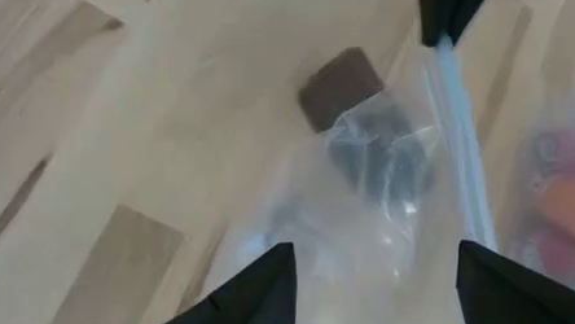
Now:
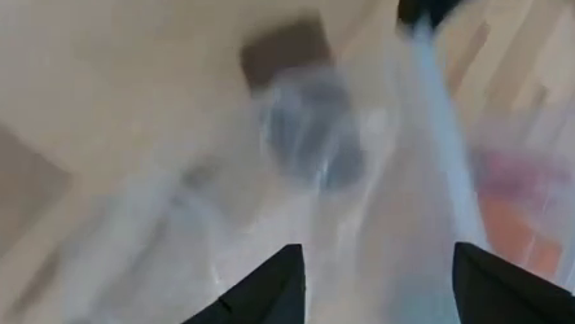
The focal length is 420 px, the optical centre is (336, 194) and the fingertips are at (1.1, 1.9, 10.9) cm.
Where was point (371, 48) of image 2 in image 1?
[410, 64]
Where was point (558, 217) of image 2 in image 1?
out of view
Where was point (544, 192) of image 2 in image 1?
out of view
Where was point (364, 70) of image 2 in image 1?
[411, 84]
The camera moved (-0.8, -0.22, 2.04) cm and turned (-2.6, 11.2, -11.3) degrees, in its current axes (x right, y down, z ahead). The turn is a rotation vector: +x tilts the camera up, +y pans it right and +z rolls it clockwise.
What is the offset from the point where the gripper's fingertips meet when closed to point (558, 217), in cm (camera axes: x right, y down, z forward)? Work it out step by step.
Match in image 1: out of view, so can't triangulate
Estimated depth ≈ 30.4 cm
Right of the camera = (x − centre x) × depth ÷ focal length = (558 − 336) × 30.4 ÷ 420 = 16.1 cm
Down from the camera = (y − centre y) × depth ÷ focal length = (217 − 194) × 30.4 ÷ 420 = 1.7 cm
Offset = (right, down, depth) − fingertips = (16.1, 1.7, 30.4) − (1.1, 1.9, 10.9) = (15.0, -0.2, 19.5) cm
Would closing now pinch that exact spot? no
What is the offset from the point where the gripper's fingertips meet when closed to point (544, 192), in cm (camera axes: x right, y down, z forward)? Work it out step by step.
Match in image 1: out of view, so can't triangulate
Estimated depth ≈ 32.4 cm
Right of the camera ≈ 16.2 cm
Down from the camera ≈ -0.1 cm
Offset = (right, down, depth) − fingertips = (16.2, -0.1, 32.4) − (1.1, 1.9, 10.9) = (15.1, -2.0, 21.5) cm
Would closing now pinch that exact spot? no
